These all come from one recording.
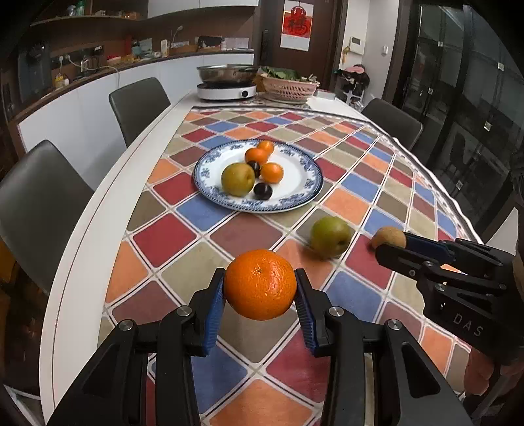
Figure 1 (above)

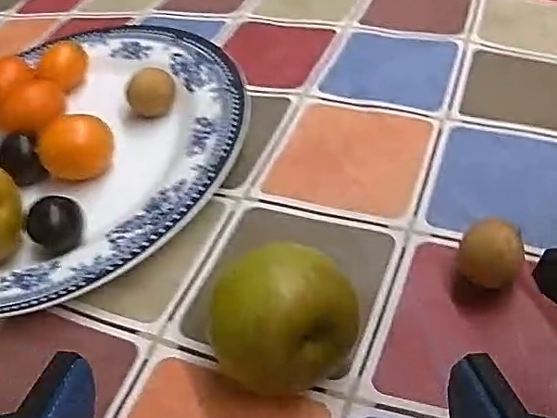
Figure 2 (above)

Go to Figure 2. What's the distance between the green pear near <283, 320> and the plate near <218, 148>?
0.114 meters
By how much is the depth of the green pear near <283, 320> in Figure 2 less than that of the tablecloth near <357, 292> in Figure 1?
0.041 meters
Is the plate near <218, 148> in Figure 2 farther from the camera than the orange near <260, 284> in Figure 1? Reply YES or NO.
YES
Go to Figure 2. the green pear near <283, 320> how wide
0.047 meters
